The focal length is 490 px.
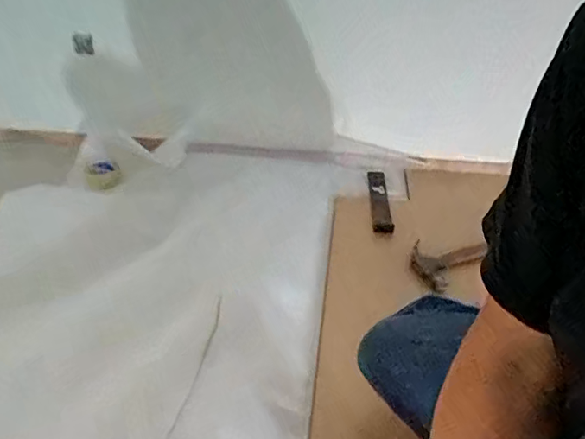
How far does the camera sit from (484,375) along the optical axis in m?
0.424

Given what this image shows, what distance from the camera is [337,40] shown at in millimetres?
1372

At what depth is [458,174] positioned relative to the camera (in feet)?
5.084

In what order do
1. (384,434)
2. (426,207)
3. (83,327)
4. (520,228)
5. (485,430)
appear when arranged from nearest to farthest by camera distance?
(520,228) < (485,430) < (384,434) < (83,327) < (426,207)

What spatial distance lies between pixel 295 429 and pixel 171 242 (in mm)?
619

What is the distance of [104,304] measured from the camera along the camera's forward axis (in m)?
1.180

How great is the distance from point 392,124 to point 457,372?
1311mm

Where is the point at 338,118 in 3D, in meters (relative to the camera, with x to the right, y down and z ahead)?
(0.144, -0.316, 1.530)

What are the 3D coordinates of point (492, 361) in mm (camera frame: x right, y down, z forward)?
(173, 122, 421)

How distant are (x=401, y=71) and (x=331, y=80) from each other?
1.072ft

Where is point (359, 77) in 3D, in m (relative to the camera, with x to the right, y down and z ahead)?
(0.211, -0.444, 1.525)

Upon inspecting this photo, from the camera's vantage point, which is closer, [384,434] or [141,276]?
[384,434]

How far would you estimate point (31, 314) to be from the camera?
1.041 m

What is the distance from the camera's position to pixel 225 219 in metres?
1.339

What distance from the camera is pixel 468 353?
1.450ft

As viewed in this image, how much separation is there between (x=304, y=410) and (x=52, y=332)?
61.4 centimetres

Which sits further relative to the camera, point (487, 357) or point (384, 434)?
point (384, 434)

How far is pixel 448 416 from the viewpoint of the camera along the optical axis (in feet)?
1.446

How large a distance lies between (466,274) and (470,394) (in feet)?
2.318

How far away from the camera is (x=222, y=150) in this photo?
1.569 meters

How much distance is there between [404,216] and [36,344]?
3.288ft

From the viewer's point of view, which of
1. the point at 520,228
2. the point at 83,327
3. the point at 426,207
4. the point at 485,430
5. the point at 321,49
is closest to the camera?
the point at 520,228

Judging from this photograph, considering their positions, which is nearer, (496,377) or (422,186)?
(496,377)
